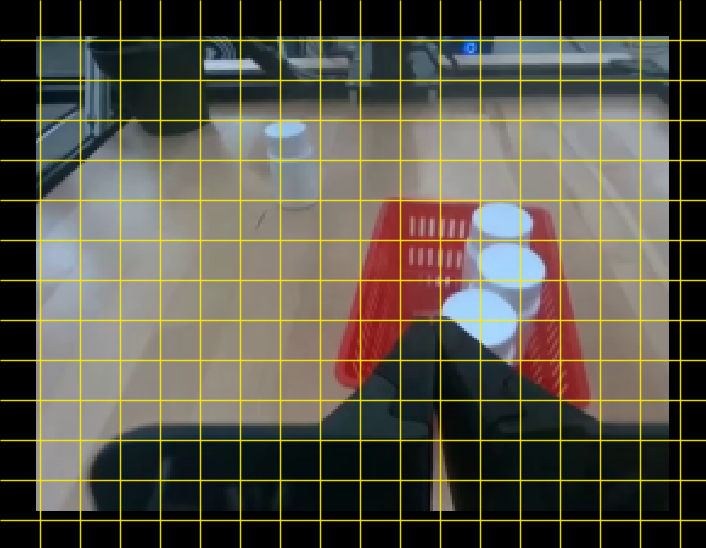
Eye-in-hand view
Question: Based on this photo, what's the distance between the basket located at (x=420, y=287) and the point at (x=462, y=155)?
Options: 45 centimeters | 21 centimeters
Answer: 21 centimeters

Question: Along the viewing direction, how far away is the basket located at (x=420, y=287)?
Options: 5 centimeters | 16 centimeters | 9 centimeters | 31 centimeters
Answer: 31 centimeters

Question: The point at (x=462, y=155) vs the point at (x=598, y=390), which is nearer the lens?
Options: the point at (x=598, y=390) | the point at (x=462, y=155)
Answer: the point at (x=598, y=390)

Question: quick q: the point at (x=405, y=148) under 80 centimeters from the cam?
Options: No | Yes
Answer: Yes

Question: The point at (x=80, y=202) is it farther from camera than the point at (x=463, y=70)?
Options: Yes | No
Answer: No

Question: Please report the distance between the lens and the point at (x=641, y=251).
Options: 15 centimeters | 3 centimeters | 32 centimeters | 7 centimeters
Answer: 32 centimeters

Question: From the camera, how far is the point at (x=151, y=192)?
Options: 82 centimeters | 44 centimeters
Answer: 44 centimeters

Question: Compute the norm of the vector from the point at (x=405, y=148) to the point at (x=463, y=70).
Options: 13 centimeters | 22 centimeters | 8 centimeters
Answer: 22 centimeters

